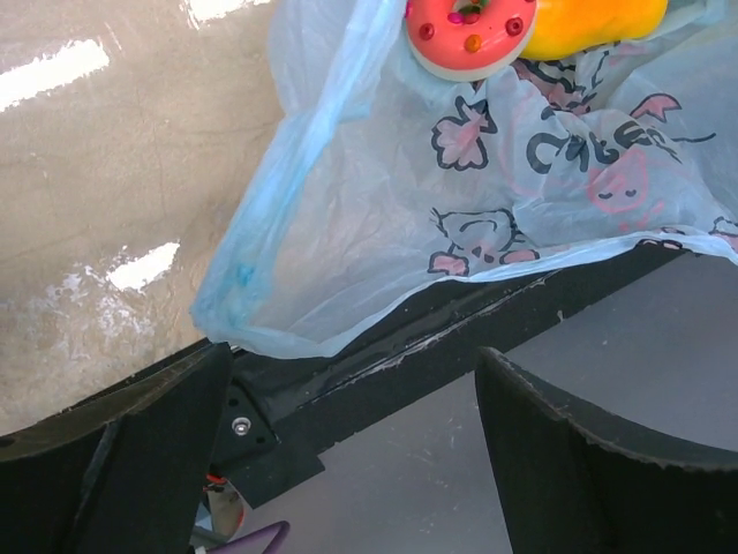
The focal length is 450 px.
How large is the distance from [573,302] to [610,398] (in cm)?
12.8

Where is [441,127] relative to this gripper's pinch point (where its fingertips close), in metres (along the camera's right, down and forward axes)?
(0.044, -0.109, 0.099)

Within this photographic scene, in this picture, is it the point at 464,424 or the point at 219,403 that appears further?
the point at 464,424

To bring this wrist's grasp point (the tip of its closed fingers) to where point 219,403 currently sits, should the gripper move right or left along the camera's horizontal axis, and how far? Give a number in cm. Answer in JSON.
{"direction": "left", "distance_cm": 4.1}

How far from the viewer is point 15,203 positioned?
24.8 centimetres

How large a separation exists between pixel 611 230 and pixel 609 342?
0.679 feet

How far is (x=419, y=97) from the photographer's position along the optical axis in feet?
0.81

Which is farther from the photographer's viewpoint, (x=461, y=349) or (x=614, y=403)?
(x=614, y=403)

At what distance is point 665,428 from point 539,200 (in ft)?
1.26

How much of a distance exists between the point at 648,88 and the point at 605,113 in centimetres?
5.1

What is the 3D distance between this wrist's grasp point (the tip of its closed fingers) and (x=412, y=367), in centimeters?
21.7

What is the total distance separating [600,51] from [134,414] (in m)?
0.32

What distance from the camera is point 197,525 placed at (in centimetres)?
35.2

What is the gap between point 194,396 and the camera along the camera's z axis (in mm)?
118

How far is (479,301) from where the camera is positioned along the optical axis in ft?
1.17

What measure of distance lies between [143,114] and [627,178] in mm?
273

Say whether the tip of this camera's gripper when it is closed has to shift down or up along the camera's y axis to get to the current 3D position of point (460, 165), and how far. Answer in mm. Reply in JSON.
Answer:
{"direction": "up", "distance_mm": 89}

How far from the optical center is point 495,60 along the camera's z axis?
0.23m

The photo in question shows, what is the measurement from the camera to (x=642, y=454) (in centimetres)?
6.5

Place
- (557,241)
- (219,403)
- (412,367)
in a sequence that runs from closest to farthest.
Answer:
(219,403), (557,241), (412,367)

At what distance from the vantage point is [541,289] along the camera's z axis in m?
0.37

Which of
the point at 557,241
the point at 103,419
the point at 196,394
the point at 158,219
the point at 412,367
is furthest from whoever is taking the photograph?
the point at 412,367

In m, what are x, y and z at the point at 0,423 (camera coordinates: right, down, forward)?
(-0.242, 0.092, 0.287)

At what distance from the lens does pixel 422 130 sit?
25.0 cm

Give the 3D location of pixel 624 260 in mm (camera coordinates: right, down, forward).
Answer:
(213, -18, 383)

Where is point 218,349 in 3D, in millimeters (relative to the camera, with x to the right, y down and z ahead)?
(-49, 21, 139)

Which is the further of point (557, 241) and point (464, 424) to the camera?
point (464, 424)
